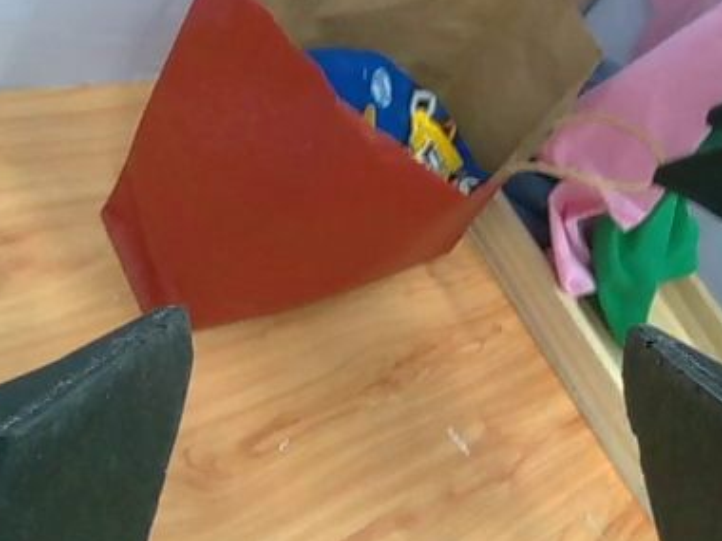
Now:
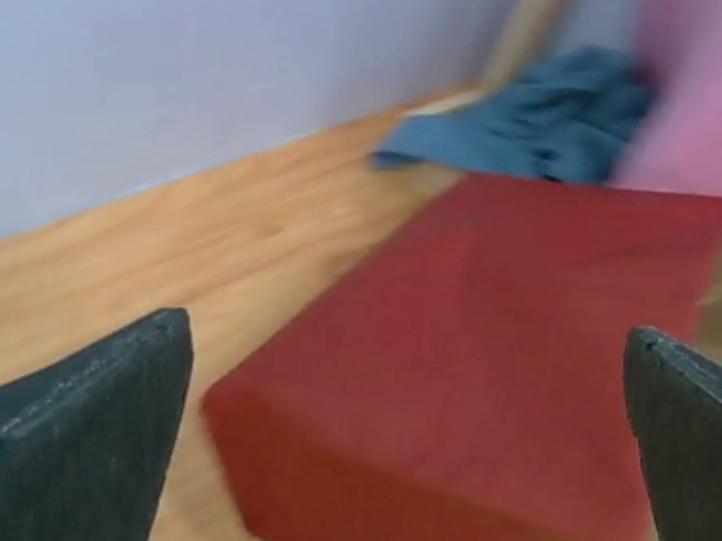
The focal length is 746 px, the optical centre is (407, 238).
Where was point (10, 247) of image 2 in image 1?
[21, 105]
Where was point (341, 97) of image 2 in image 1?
hidden
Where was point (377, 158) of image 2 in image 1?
hidden
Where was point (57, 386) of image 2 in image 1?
on the gripper
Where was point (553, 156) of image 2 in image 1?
hidden
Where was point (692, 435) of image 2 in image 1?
on the gripper
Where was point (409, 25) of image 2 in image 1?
out of view
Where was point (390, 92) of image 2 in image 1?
hidden
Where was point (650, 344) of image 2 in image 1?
on the gripper
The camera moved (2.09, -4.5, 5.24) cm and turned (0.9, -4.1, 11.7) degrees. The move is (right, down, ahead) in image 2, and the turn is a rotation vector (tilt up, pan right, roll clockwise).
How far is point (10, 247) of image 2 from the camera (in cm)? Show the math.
Match in image 1: (21, 105)
Lens distortion: small
Without the rotation = (21, 105) rotated by (-0.9, 4.1, -11.7) degrees = (70, 194)
Parallax in x = 70 − 10 = 60 px
Pixels from centre = 70 − 407 = -337 px
Depth = (focal length × move right − pixels from centre × move ahead) ÷ parallax = (746 × 2.09 − (-337) × 5.24) ÷ 60 = (1559.14 − (-1765.88)) ÷ 60 = 3325.02 ÷ 60 = 55.4 cm
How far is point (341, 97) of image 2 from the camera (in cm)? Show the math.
Match in image 1: hidden, so can't triangulate
Estimated depth ≈ 75.2 cm
